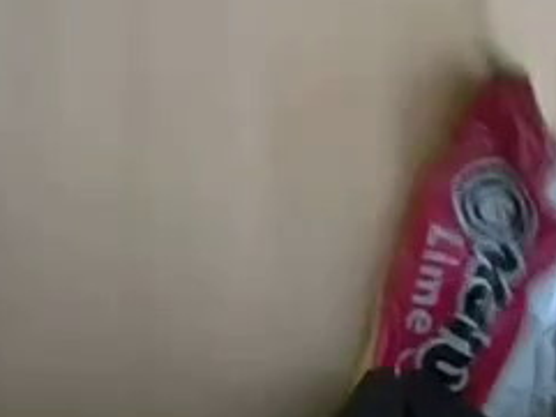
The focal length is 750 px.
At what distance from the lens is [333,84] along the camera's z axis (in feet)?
0.362

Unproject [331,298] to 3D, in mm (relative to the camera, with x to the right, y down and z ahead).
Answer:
(8, 13, 106)

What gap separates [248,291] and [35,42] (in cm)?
3.9

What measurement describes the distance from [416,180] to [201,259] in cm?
3.9

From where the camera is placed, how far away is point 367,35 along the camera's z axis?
115mm

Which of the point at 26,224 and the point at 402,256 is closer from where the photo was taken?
the point at 26,224

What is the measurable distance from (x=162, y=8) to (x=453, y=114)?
0.168 feet

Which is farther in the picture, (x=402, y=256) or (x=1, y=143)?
(x=402, y=256)

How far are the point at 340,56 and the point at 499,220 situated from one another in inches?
1.36

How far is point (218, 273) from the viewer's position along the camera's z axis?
9.7 centimetres

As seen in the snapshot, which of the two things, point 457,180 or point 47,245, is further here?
point 457,180

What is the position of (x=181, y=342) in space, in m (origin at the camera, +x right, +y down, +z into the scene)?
(-0.012, 0.017, 0.093)

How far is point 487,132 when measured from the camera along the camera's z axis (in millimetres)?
120

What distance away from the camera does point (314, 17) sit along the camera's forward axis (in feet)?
0.361

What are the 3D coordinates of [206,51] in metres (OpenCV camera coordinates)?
(-0.009, -0.020, 0.100)

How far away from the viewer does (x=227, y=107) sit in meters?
0.100

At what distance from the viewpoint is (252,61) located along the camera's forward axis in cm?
10.3

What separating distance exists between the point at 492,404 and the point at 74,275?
0.200ft

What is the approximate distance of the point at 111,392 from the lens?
0.088m

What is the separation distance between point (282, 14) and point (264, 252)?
1.31 inches

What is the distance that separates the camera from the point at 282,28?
107 mm
